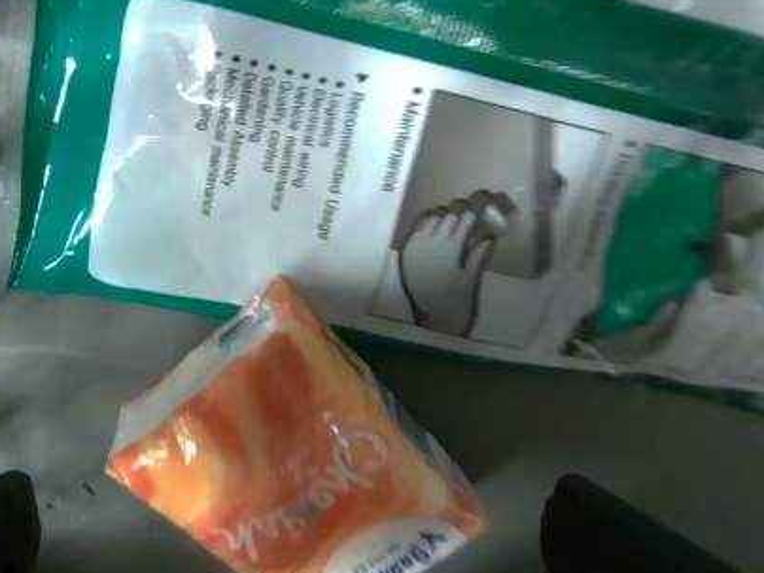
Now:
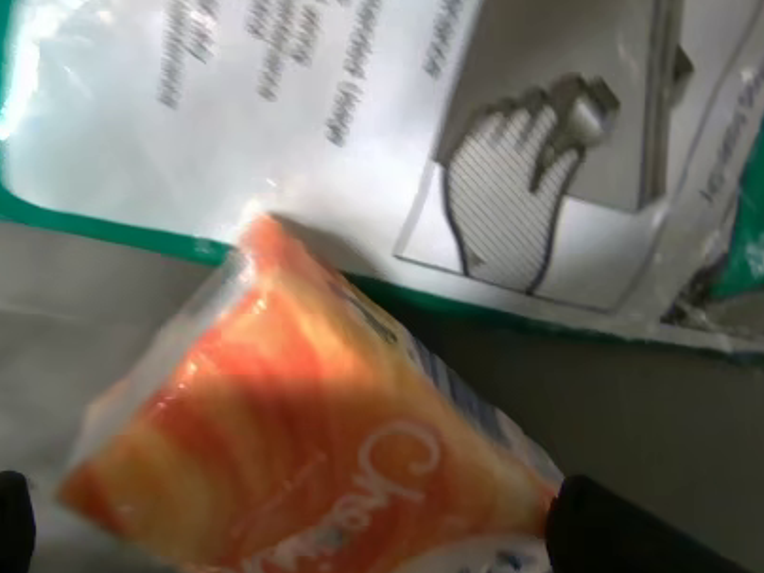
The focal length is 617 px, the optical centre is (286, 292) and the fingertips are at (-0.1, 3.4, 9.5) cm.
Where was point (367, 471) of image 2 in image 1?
[337, 464]
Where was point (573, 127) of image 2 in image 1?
[486, 224]
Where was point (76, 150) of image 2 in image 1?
[139, 246]
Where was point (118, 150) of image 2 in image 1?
[169, 245]
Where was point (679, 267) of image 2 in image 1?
[568, 316]
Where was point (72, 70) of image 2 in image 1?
[139, 193]
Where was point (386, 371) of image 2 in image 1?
[355, 393]
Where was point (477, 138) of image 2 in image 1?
[421, 233]
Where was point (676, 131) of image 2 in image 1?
[557, 224]
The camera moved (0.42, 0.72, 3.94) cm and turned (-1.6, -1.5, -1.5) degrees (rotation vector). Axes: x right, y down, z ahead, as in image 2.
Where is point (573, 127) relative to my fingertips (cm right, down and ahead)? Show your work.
Same point in image 1: (486, 224)
Lens distortion: small
Corrected for the turn = (486, 224) rotated by (1.6, 1.5, 1.5) degrees = (507, 211)
Parallax in y = 211 − 127 = 84 px
Pixels from centre = 211 − 292 = -81 px
Depth = (focal length × move down − pixels from centre × move ahead) / parallax = (617 × 0.72 − (-81) × 3.94) / 84 = (444.24 − (-319.14)) / 84 = 763.38 / 84 = 9.1 cm
Right of the camera = (x − centre x) × depth / focal length = (573 − 286) × 9.1 / 617 = 4.2 cm
Down from the camera = (y − centre y) × depth / focal length = (127 − 292) × 9.1 / 617 = -2.4 cm
From the fingertips = (right, down, depth) − fingertips = (4.2, -2.4, 9.1) − (-0.1, 3.4, 9.5) = (4.3, -5.8, -0.4) cm
Between the fingers? no
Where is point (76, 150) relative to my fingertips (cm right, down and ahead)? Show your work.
Same point in image 1: (139, 246)
Lens distortion: small
Corrected for the turn = (139, 246) rotated by (1.6, 1.5, 1.5) degrees = (157, 225)
Parallax in x = 157 − 76 = 81 px
Pixels from centre = 157 − 286 = -129 px
Depth = (focal length × move right − pixels from centre × move ahead) / parallax = (617 × 0.42 − (-129) × 3.94) / 81 = (259.14 − (-508.26)) / 81 = 767.4 / 81 = 9.5 cm
Right of the camera = (x − centre x) × depth / focal length = (76 − 286) × 9.5 / 617 = -3.2 cm
Down from the camera = (y − centre y) × depth / focal length = (150 − 292) × 9.5 / 617 = -2.2 cm
From the fingertips = (right, down, depth) − fingertips = (-3.2, -2.2, 9.5) − (-0.1, 3.4, 9.5) = (-3.1, -5.6, 0.0) cm
Between the fingers? no
